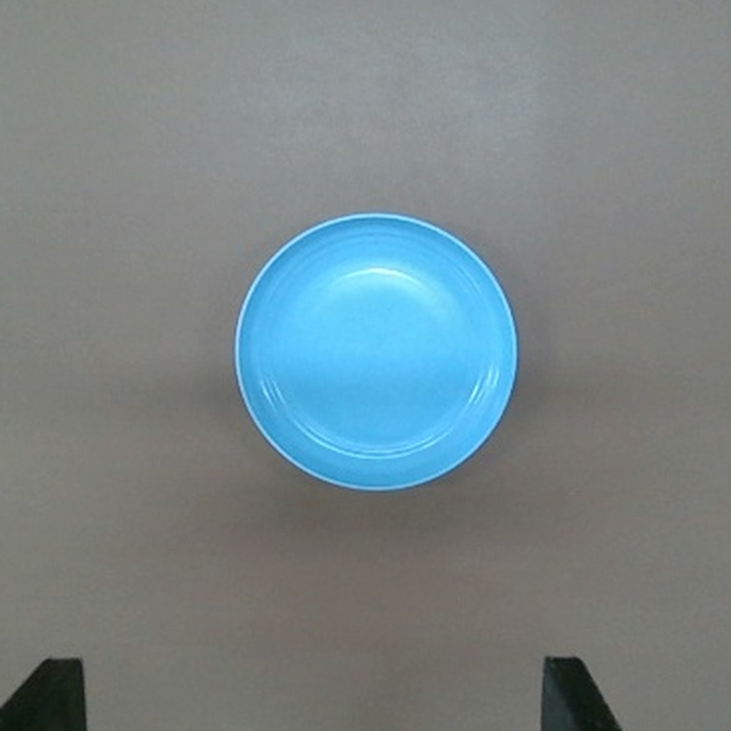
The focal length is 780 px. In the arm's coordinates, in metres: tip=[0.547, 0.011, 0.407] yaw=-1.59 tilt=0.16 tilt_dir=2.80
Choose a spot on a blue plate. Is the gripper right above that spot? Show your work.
Blue plate: at (373, 343)
Where the gripper would land: (377, 334)
Error right in the picture ≈ -0.003 m
Error up in the picture ≈ -0.006 m
Picture right, in the arm's axes = (cos(yaw), sin(yaw)) = (cos(-1.59), sin(-1.59)) = (-0.019, -1.000)
Picture up, in the arm's axes = (-sin(yaw), cos(yaw)) = (1.000, -0.019)
Move = error right · picture right + error up · picture up = -0.003 · (-0.019, -1.000) + (-0.006) · (1.000, -0.019) = (-0.006, 0.003) m
Goal = tip + move = (0.547, 0.011) + (-0.006, 0.003) = (0.541, 0.014) m
Distance to move = √((-0.006)² + 0.003²) = 0.007 m
Lined up (within 0.02 m)? 0.007 < 0.02, so yes
